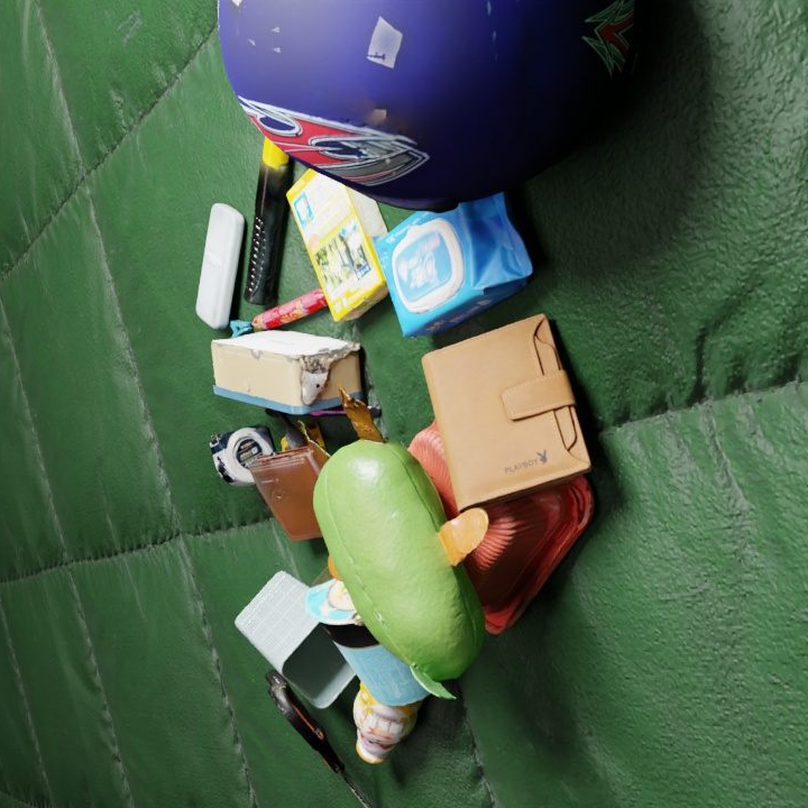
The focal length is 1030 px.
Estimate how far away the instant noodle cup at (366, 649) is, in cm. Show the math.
Edge pixels: (313, 582), (411, 704)
Physical size across the view ~ 14.4 cm
Apparent size = sqrt((411 - 313)**2 + (704 - 582)**2) = 156 px
Depth = focal length * physical size / apparent size = 1030 * 14.4 / 156 = 95.1 cm
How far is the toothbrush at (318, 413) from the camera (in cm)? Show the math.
Edge pixels: (266, 410), (382, 411)
Physical size across the view ~ 12.0 cm
Apparent size = sqrt((382 - 266)**2 + (411 - 410)**2) = 116 px
Depth = focal length * physical size / apparent size = 1030 * 12.0 / 116 = 106.6 cm
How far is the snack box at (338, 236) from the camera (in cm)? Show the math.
Edge pixels: (307, 170), (361, 316)
Physical size across the view ~ 14.4 cm
Apparent size = sqrt((361 - 307)**2 + (316 - 170)**2) = 156 px
Depth = focal length * physical size / apparent size = 1030 * 14.4 / 156 = 95.1 cm
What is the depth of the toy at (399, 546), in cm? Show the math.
Edge pixels: (341, 393), (453, 698)
Physical size across the view ~ 25.3 cm
Apparent size = sqrt((453 - 341)**2 + (698 - 393)**2) = 325 px
Depth = focal length * physical size / apparent size = 1030 * 25.3 / 325 = 80.2 cm
